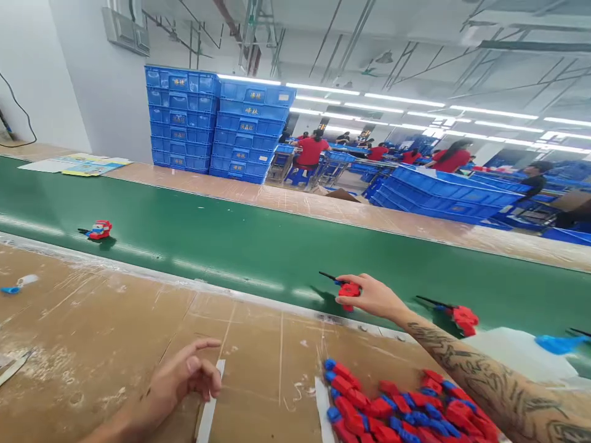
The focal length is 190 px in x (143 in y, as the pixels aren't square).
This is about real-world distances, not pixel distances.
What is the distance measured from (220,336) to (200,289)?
13.3cm

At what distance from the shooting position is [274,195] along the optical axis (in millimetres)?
1138

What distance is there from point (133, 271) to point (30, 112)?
13.855ft

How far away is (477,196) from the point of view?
1616 millimetres

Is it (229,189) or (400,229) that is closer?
(229,189)

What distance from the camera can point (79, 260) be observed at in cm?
35.1

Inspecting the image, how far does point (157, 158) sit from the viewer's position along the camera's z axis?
1131 millimetres

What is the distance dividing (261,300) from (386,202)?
176.7 centimetres

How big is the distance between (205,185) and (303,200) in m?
0.590

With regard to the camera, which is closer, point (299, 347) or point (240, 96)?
point (299, 347)

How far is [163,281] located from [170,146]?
4.035 ft

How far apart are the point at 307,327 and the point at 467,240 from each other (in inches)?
49.11

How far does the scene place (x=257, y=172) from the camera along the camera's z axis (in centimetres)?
133.9

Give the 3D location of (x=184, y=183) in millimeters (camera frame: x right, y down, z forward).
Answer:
(-628, -297, 978)

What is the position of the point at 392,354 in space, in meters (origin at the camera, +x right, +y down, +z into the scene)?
(0.182, 0.355, 0.474)

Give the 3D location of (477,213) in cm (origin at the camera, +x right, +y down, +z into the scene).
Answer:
(118.3, -7.3, 180.1)

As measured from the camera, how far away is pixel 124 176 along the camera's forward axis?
0.852 metres

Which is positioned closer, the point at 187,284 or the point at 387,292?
the point at 187,284

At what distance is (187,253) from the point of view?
131.7 centimetres

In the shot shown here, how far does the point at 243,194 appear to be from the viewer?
102.3cm

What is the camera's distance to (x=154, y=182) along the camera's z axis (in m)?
0.880
